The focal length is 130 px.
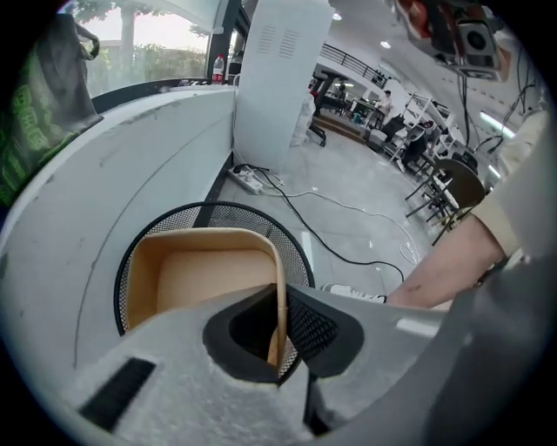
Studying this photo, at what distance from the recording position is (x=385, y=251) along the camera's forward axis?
0.584m

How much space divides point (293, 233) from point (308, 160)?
2.375 feet

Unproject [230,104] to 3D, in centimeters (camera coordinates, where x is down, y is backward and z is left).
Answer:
(-46.1, -39.8, 19.4)

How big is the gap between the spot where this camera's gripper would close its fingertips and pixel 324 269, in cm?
39.8

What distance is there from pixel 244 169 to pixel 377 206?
93.3cm

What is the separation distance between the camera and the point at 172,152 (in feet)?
0.612

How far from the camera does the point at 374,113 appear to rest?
9.100ft

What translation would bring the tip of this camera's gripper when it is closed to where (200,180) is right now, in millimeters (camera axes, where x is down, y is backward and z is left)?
(-169, -228, 235)

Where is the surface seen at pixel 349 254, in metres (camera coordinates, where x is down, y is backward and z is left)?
(0.148, -0.519, -0.303)

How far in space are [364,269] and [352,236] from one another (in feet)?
0.550

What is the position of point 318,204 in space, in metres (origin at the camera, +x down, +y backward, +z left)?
(-0.087, -0.670, -0.208)

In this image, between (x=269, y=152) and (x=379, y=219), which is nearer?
(x=269, y=152)

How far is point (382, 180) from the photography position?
1258 mm

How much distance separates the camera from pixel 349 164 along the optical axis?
122.9cm

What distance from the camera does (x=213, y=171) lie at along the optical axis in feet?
1.403

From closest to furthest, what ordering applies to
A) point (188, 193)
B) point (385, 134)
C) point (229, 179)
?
point (188, 193)
point (229, 179)
point (385, 134)

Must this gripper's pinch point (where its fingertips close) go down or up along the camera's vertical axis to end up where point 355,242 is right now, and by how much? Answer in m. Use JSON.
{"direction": "down", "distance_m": 0.051}

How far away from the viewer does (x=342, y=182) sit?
90.5 centimetres

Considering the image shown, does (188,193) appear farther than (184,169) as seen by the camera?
Yes

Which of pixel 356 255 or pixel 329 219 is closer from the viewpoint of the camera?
pixel 356 255

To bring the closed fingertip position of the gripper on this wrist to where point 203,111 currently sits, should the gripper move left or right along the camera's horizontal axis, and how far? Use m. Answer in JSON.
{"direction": "left", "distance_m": 0.198}

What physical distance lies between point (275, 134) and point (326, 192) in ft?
1.432

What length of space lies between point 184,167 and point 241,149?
1.469 feet

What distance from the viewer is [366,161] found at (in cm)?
155.4

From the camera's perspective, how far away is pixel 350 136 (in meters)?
2.430

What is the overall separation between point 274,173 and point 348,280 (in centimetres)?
65.6

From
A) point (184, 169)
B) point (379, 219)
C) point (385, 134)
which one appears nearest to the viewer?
point (184, 169)
